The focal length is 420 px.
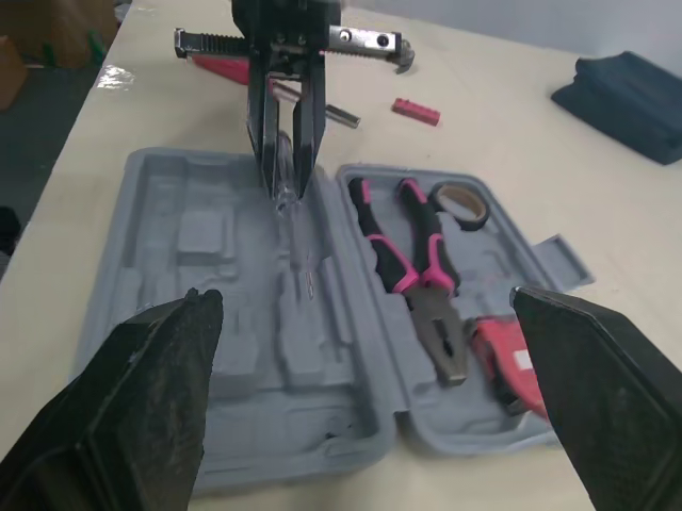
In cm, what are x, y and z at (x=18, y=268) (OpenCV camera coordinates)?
(-15.8, 0.5, 20.4)

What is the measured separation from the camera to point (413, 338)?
0.688 feet

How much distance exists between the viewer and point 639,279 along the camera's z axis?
31.7 centimetres

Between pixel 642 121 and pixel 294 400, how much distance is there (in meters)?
0.53

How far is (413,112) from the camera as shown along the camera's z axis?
41.7 cm

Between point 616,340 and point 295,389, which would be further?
point 295,389

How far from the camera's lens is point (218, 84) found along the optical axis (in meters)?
0.38

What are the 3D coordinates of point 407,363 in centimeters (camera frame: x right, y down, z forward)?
(3.1, 5.0, 20.0)

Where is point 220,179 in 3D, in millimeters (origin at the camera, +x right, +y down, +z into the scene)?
(-79, -50, 270)

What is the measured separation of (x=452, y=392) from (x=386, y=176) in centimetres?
15.9

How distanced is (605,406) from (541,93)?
2.002ft

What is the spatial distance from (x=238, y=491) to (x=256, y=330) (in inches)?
2.58

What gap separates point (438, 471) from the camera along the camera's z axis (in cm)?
17.9

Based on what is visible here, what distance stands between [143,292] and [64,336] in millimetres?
37

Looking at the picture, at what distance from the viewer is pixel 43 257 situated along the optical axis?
0.21m

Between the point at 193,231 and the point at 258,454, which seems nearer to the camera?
the point at 258,454

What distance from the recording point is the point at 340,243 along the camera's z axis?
239 millimetres

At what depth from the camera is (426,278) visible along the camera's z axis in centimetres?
23.6

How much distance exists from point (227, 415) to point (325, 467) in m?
0.04

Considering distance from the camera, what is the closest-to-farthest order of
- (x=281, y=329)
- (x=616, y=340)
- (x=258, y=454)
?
1. (x=616, y=340)
2. (x=258, y=454)
3. (x=281, y=329)

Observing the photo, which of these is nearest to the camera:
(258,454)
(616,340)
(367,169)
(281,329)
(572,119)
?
(616,340)

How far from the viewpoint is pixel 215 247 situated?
0.725ft

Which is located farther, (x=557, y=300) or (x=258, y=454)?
(x=258, y=454)
